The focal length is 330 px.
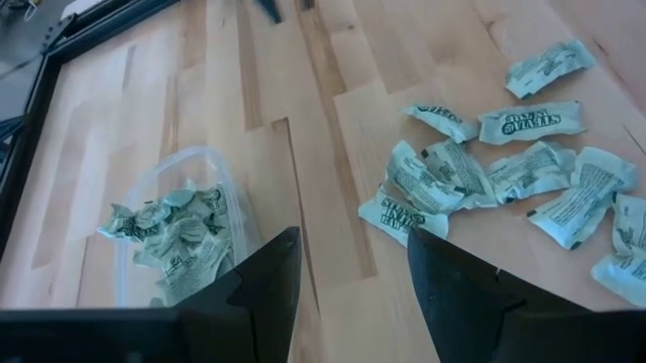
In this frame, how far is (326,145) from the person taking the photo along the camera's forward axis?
0.261 meters

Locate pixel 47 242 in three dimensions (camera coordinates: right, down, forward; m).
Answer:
(-0.288, 0.058, 0.335)

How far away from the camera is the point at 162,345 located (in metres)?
0.036

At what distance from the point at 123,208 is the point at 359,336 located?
18.9 cm

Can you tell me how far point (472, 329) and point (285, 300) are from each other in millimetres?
43

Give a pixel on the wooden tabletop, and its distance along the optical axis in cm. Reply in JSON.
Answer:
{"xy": [333, 71], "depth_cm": 29.0}

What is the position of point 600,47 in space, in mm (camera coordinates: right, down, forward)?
(182, -92, 215)

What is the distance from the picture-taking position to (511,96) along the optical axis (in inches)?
8.80

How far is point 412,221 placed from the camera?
20.6 cm

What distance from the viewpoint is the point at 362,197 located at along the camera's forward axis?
0.762 feet

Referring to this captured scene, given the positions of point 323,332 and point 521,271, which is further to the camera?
point 323,332

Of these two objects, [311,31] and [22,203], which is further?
[22,203]

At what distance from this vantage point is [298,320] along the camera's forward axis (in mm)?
213

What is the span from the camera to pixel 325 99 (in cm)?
28.0

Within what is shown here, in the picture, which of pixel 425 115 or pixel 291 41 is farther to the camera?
pixel 291 41

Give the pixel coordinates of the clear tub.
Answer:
(152,175)

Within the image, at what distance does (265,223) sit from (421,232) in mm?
169

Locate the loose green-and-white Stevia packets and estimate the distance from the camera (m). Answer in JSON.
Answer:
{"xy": [530, 121], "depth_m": 0.205}

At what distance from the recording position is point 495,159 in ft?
0.684

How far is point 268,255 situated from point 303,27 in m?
0.303
